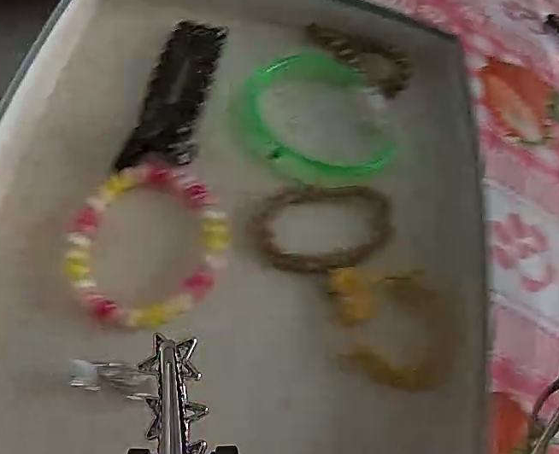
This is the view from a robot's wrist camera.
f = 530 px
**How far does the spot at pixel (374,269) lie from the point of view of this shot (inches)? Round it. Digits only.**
9

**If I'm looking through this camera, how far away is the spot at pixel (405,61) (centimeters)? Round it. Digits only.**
29

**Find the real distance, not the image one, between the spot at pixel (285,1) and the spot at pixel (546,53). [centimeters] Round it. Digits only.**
23

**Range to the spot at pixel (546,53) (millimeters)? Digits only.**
375

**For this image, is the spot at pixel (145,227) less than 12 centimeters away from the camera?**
no

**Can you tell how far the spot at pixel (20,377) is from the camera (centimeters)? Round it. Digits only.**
17

